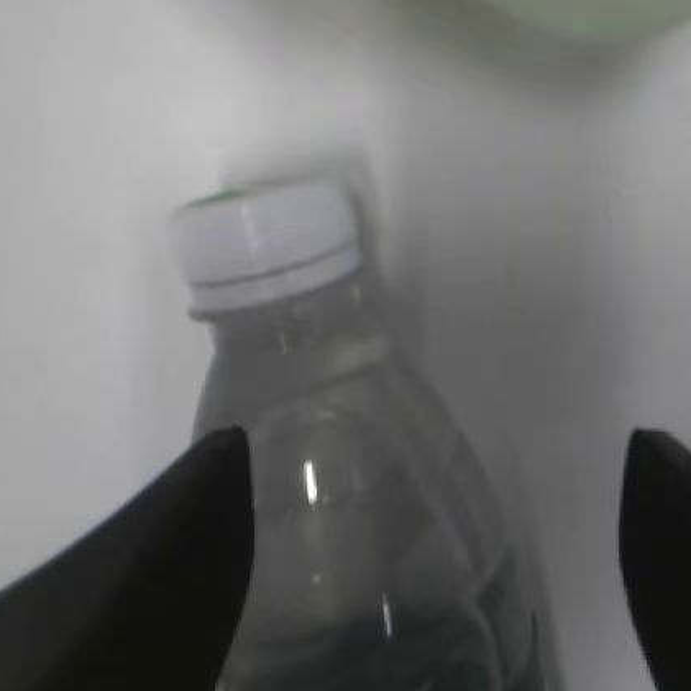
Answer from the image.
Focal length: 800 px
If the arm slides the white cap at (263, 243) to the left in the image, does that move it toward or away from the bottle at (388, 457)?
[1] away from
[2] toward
[1]
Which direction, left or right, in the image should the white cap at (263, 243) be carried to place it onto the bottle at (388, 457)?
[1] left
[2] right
[2]
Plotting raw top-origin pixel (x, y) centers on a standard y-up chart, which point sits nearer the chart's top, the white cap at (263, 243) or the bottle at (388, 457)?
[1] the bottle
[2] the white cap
[1]
